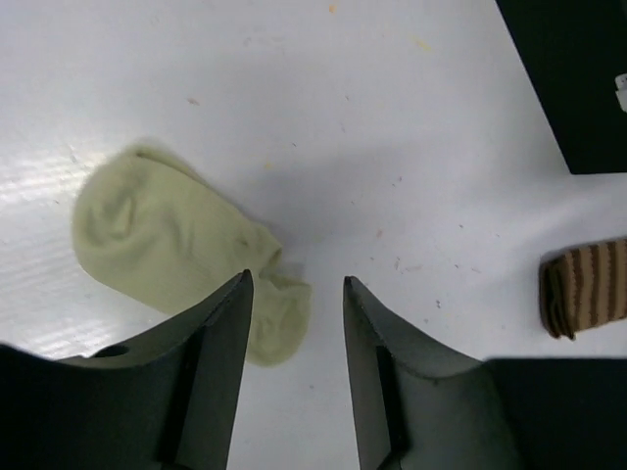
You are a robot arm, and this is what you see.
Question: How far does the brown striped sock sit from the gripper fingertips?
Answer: 31.4 cm

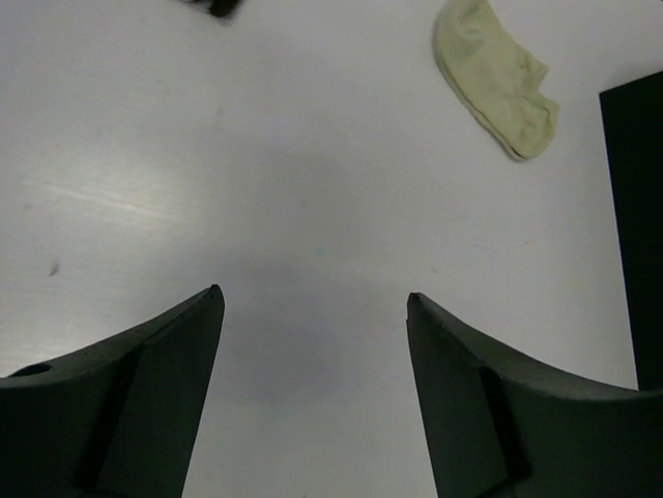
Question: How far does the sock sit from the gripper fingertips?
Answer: 30.0 cm

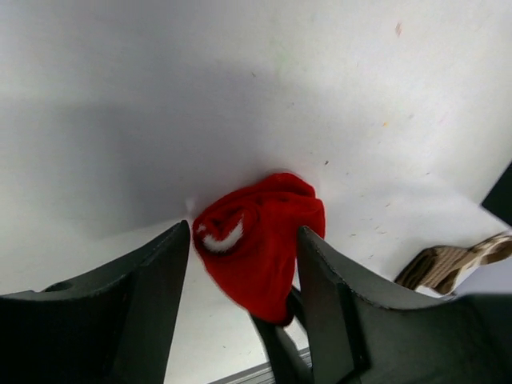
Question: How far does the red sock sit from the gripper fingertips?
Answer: 0.5 cm

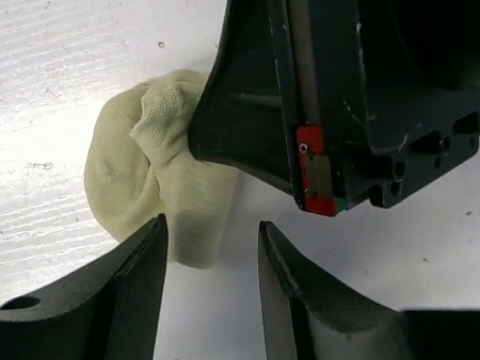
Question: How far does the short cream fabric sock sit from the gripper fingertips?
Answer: 4.3 cm

